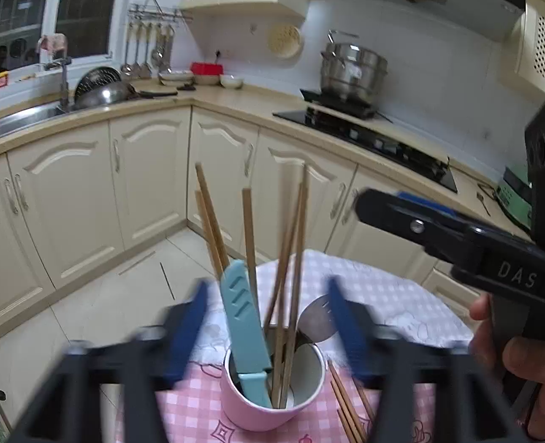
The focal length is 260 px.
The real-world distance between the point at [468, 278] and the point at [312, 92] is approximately 1.000 metres.
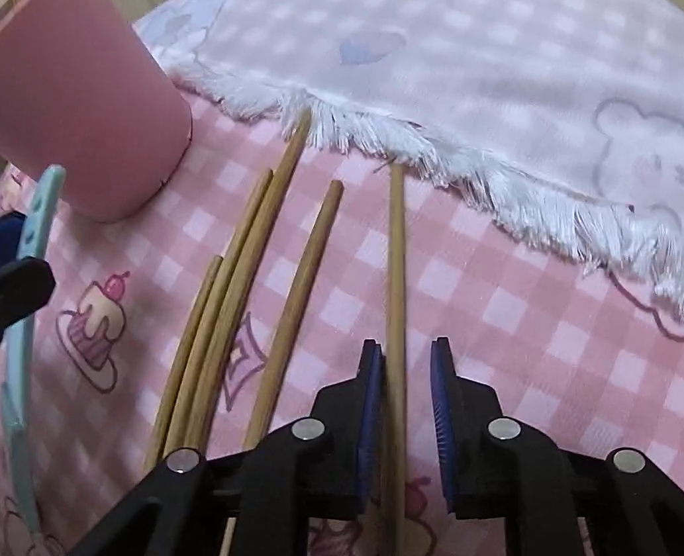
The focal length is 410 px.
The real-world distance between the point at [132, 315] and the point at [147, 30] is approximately 0.206 metres.
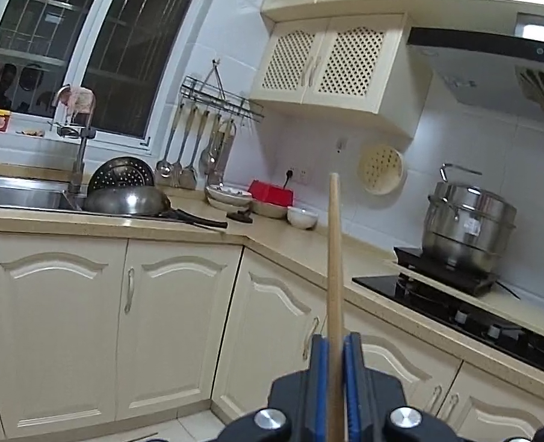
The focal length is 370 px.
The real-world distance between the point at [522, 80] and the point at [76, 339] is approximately 1.559 metres.
